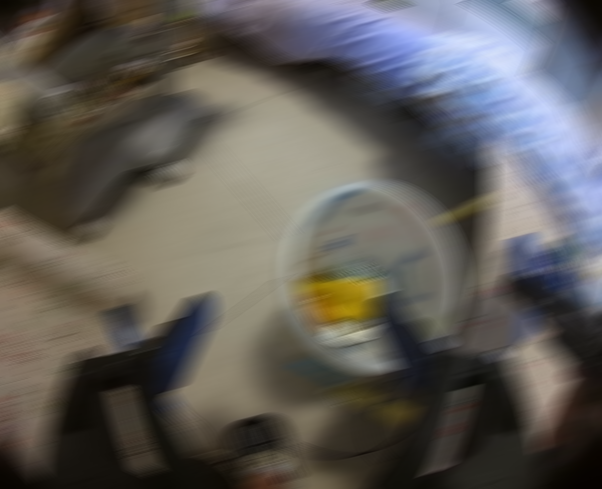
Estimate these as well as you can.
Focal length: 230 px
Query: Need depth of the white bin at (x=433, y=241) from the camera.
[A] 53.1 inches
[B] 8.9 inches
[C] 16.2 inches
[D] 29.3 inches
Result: B
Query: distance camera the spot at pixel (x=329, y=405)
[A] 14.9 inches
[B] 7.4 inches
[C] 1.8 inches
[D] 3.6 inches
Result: A
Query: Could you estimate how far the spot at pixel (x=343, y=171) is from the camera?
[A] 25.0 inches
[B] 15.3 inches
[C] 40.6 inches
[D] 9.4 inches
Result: A
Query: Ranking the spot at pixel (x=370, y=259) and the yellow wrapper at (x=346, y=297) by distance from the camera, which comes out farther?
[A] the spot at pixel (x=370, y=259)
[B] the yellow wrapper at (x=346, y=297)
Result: A
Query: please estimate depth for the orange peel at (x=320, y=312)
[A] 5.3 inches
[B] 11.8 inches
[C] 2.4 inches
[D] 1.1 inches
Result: B
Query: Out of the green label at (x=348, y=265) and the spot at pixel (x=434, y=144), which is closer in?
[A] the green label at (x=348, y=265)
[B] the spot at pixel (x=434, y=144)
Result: A
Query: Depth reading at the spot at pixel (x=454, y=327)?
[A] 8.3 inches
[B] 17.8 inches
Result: B
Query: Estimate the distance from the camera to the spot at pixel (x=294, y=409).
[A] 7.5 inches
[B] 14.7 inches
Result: B
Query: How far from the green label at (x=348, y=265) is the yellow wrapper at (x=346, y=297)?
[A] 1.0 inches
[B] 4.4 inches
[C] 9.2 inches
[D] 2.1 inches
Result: D
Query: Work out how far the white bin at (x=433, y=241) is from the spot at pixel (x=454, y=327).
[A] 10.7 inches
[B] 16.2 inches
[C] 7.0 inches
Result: B
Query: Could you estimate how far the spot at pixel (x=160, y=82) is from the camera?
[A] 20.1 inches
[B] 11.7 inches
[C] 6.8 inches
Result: A
